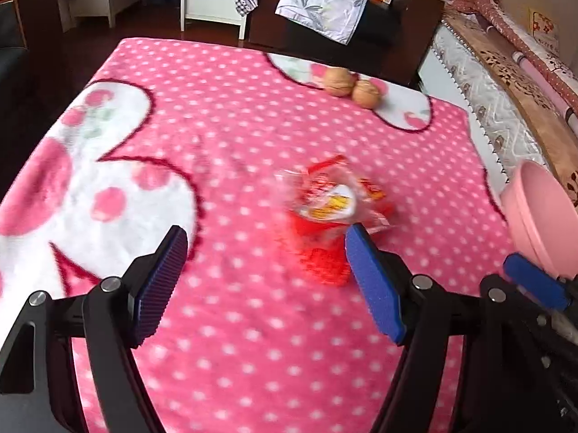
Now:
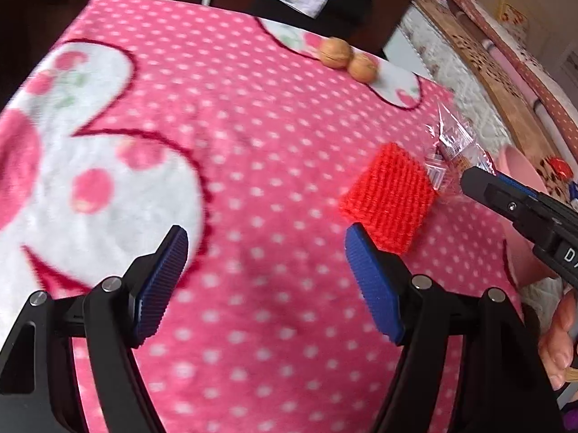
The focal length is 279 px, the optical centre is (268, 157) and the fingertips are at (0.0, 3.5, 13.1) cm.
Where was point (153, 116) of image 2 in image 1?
[164, 146]
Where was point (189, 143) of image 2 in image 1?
[191, 168]
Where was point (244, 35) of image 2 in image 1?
[253, 70]
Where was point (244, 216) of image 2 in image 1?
[230, 231]
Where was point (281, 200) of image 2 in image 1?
[266, 219]
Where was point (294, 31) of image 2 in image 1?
[301, 63]
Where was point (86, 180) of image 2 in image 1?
[104, 196]
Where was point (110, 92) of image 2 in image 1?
[130, 125]
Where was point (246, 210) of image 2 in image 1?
[233, 226]
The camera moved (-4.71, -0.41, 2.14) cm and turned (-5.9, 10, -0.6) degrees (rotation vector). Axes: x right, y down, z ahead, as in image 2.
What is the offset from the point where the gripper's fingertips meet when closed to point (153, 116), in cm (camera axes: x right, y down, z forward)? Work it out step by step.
Same point in image 1: (164, 146)
Lens distortion: small
With the camera's turn undone = (164, 146) rotated by (5.9, -10, 0.6) degrees = (103, 113)
Parallax in x = 103 - 153 = -50 px
Pixels from centre = 103 - 268 = -165 px
Depth = (focal length * move right - pixels from centre * move ahead) / parallax = (279 * (-4.71) - (-165) * 2.14) / (-50) = (-1314.09 - (-353.1)) / (-50) = -960.99 / (-50) = 19.2 cm
Right of the camera ~ -8.4 cm
Down from the camera ~ -3.0 cm
From the fingertips = (right, down, depth) - fingertips = (-8.4, -3.0, 19.2) - (0.0, 3.5, 13.1) = (-8.4, -6.5, 6.1) cm
Between the fingers? no
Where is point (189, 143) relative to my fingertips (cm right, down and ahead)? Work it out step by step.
Same point in image 1: (191, 168)
Lens distortion: small
With the camera's turn undone = (191, 168) rotated by (5.9, -10, 0.6) degrees = (135, 138)
Parallax in x = 135 - 189 = -54 px
Pixels from centre = 135 - 268 = -133 px
Depth = (focal length * move right - pixels from centre * move ahead) / parallax = (279 * (-4.71) - (-133) * 2.14) / (-54) = (-1314.09 - (-284.62)) / (-54) = -1029.47 / (-54) = 19.1 cm
Right of the camera ~ -5.6 cm
Down from the camera ~ -1.0 cm
From the fingertips = (right, down, depth) - fingertips = (-5.6, -1.0, 19.1) - (0.0, 3.5, 13.1) = (-5.6, -4.5, 6.0) cm
Between the fingers? no
